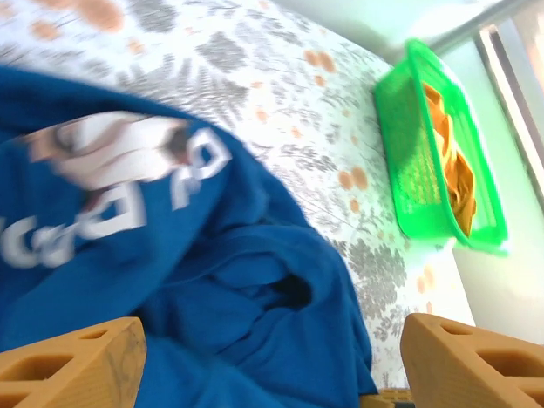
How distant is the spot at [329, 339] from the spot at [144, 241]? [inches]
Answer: 7.0 inches
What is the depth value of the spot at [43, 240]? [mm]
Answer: 168 millimetres
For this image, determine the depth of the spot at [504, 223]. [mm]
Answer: 634 millimetres
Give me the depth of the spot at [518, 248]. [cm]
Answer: 70.9 centimetres
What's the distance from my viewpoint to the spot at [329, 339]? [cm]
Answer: 27.6 centimetres
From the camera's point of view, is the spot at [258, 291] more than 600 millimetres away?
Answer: No
